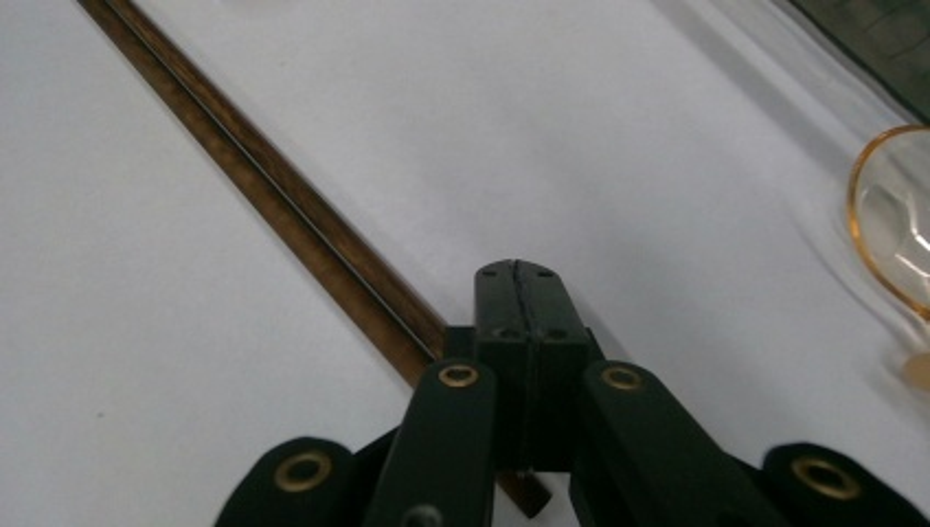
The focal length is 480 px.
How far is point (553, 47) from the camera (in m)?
0.139
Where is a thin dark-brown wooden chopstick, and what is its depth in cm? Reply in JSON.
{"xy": [384, 308], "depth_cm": 11.4}
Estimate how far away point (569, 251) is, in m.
0.118
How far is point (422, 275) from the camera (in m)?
0.117
